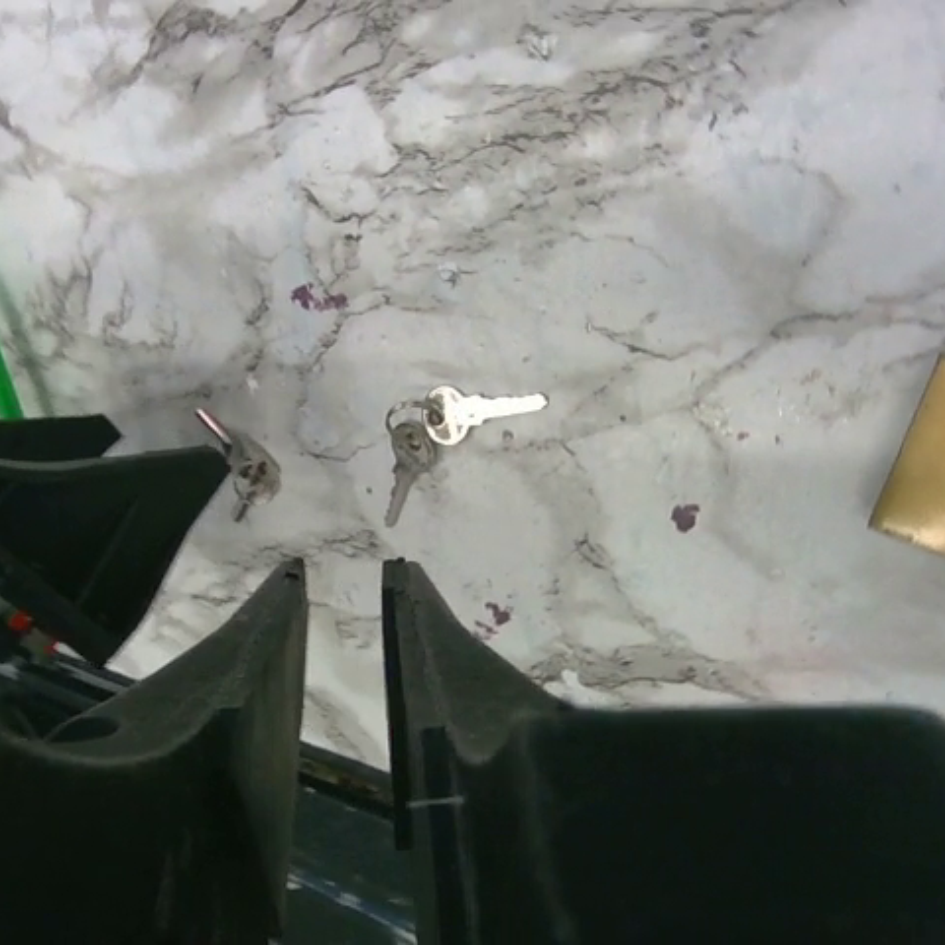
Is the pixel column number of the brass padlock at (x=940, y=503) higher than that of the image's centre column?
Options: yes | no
yes
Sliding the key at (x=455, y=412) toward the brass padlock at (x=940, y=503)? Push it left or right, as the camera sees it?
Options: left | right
right
